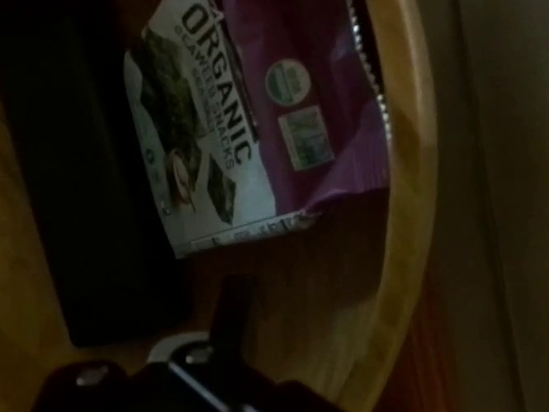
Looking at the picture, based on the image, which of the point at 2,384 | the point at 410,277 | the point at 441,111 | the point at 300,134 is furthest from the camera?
the point at 441,111

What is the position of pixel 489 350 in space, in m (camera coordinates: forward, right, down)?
(0.602, 0.218, 0.147)

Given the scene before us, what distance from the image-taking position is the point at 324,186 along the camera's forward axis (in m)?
0.166

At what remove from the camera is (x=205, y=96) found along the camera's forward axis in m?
0.198

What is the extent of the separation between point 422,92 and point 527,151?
0.489 m

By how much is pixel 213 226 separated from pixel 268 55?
0.233ft

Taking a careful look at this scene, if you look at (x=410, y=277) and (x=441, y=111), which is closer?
(x=410, y=277)

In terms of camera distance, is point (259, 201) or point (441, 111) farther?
point (441, 111)

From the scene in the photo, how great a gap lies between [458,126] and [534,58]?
95 millimetres

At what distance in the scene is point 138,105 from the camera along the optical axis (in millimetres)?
243

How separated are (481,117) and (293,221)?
448mm

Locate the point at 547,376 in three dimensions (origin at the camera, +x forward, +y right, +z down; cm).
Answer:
(58.4, 27.1, 17.0)

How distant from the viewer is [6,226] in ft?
0.910

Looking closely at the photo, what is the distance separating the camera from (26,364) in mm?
269

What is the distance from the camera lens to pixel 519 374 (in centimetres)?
59.3

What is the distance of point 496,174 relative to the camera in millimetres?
573

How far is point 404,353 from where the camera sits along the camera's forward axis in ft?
0.862

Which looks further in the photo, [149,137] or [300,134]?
[149,137]

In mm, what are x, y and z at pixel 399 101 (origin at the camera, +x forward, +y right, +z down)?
(127, 26, -22)

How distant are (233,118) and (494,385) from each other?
0.524m

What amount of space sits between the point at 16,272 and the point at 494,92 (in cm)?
45.4

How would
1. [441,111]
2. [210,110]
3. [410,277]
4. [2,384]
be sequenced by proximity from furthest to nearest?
1. [441,111]
2. [2,384]
3. [210,110]
4. [410,277]

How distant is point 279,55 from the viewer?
0.543 feet
